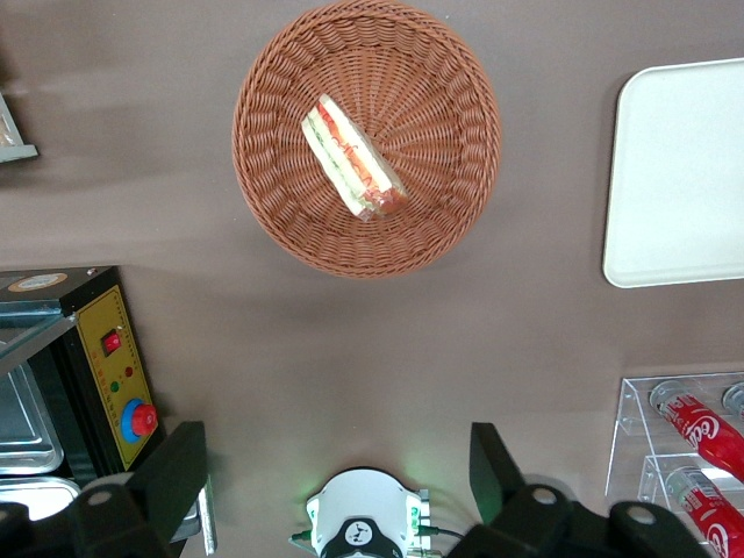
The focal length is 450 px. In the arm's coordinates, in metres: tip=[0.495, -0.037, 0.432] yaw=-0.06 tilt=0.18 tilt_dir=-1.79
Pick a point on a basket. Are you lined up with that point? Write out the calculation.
Basket: at (366, 136)
Going straight down, the gripper lands at: (372, 211)
Offset right in the image ≈ -0.003 m
Offset up in the image ≈ 0.091 m
Image right, in the arm's axes = (cos(yaw), sin(yaw)) = (cos(-0.06), sin(-0.06)) = (0.998, -0.060)
Image up, in the arm's axes = (-sin(yaw), cos(yaw)) = (0.060, 0.998)
Move = offset right · image right + offset up · image up = -0.003 · (0.998, -0.060) + 0.091 · (0.060, 0.998) = (0.002, 0.091) m
Goal = tip + move = (0.495, -0.037) + (0.002, 0.091) = (0.497, 0.054) m
Distance to move = √(0.002² + 0.091²) = 0.091 m
Lined up (within 0.02 m)? 0.091 ≥ 0.02, so no
